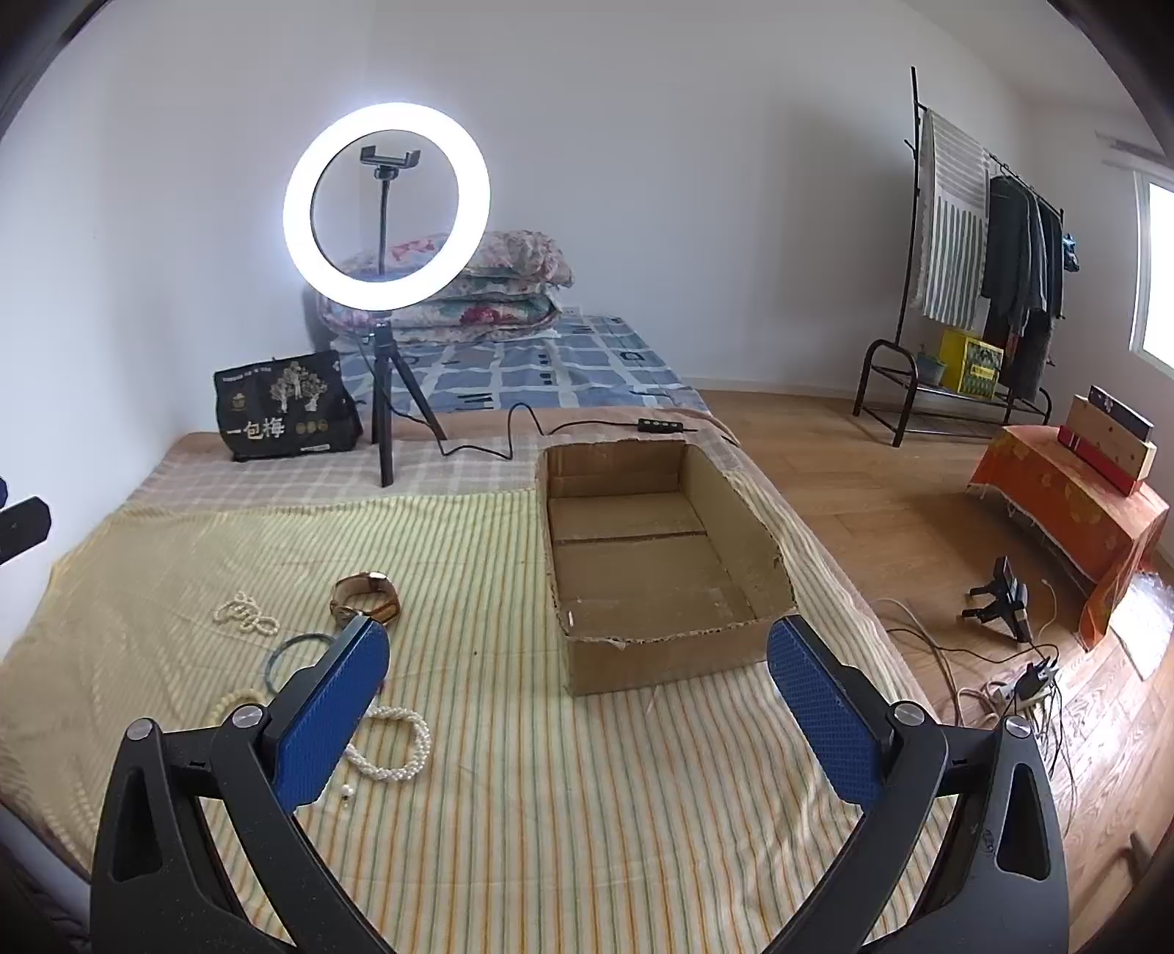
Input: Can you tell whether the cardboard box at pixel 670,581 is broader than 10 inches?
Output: no
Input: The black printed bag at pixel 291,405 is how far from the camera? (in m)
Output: 0.556 metres
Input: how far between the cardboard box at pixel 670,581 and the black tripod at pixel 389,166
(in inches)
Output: 20.5 inches
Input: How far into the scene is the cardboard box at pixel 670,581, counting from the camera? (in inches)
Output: 14.9 inches
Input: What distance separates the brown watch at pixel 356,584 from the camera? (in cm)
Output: 35.3 centimetres
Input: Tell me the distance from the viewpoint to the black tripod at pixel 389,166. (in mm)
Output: 374 millimetres
